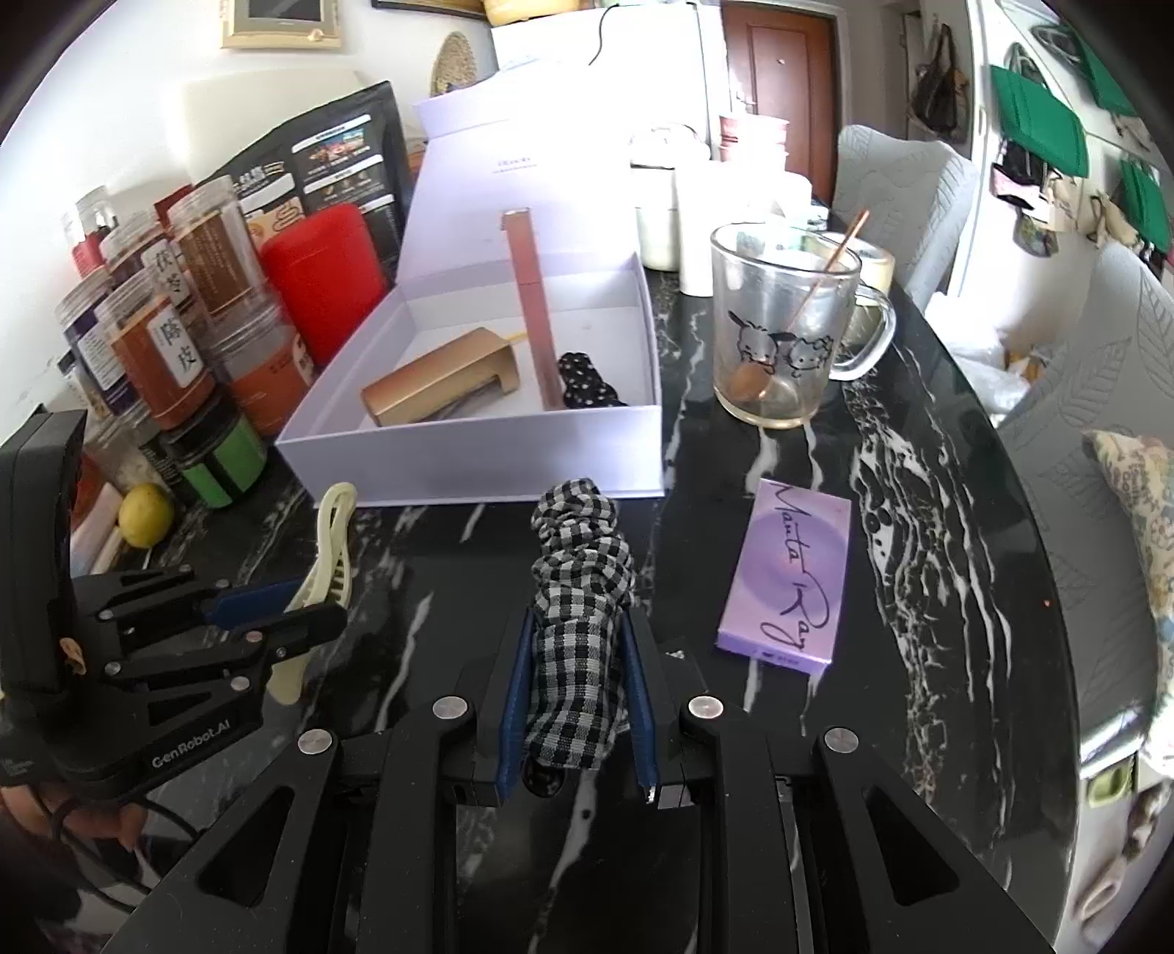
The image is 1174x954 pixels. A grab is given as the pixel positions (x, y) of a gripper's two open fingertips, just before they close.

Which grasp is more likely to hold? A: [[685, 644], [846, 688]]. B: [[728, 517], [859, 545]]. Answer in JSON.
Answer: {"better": "B", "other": "off_balance"}

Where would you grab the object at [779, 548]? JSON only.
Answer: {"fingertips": [[716, 554], [856, 594]]}

